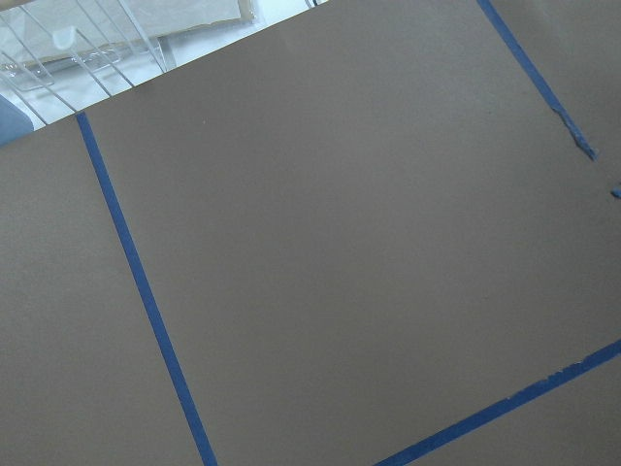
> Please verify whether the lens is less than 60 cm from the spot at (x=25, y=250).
Yes
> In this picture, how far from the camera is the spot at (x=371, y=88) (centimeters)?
42.8 cm
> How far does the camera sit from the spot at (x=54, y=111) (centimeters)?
51.0 cm
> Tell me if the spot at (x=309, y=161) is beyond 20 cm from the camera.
Yes
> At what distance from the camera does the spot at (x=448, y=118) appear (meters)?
0.416 m
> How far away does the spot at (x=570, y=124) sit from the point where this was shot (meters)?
0.407 m
